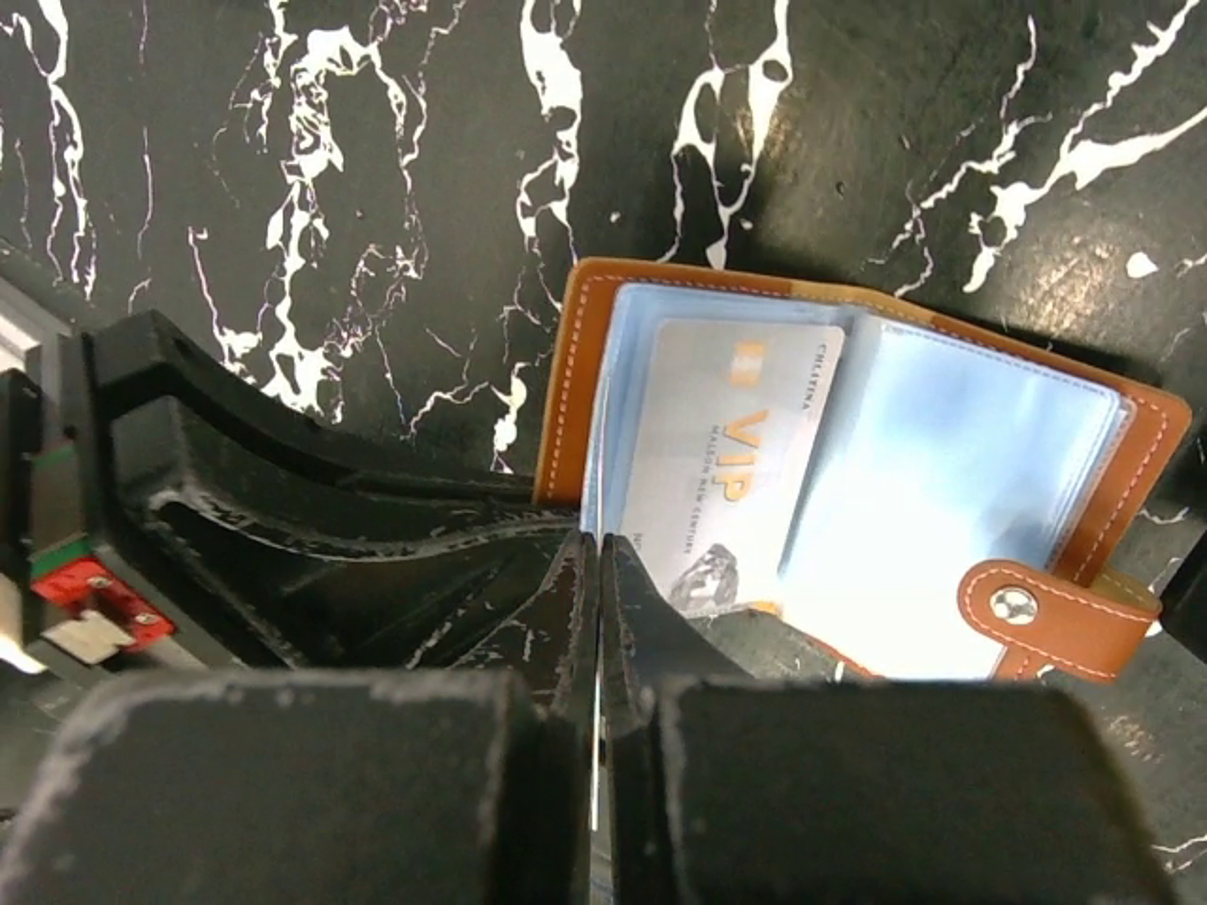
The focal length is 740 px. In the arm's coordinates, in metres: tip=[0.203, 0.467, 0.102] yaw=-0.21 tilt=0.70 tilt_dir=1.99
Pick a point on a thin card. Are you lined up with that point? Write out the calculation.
Thin card: pixel (740, 387)
Spot straight below the gripper: (682, 486)
Error right in the image ≈ 0.011 m
Error up in the image ≈ 0.025 m
Image right, in the arm's axes = (cos(yaw), sin(yaw)) = (cos(-0.21), sin(-0.21)) = (0.978, -0.208)
Image up, in the arm's axes = (-sin(yaw), cos(yaw)) = (0.208, 0.978)
Move = error right · image right + error up · image up = 0.011 · (0.978, -0.208) + 0.025 · (0.208, 0.978) = (0.016, 0.022) m
Target = tip + move = (0.203, 0.467) + (0.016, 0.022) = (0.219, 0.489) m
Length of the move = √(0.016² + 0.022²) = 0.027 m
Lined up (within 0.02 m)? 0.027 ≥ 0.02, so no
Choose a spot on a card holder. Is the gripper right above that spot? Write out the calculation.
Card holder: pixel (1117, 432)
Spot straight below the gripper: (682, 486)
Error right in the image ≈ 0.094 m
Error up in the image ≈ 0.019 m
Image right, in the arm's axes = (cos(yaw), sin(yaw)) = (cos(-0.21), sin(-0.21)) = (0.978, -0.208)
Image up, in the arm's axes = (-sin(yaw), cos(yaw)) = (0.208, 0.978)
Move = error right · image right + error up · image up = 0.094 · (0.978, -0.208) + 0.019 · (0.208, 0.978) = (0.096, -0.001) m
Target = tip + move = (0.203, 0.467) + (0.096, -0.001) = (0.299, 0.466) m
Length of the move = √(0.096² + (-0.001)²) = 0.096 m
Lined up (within 0.02 m)? 0.096 ≥ 0.02, so no
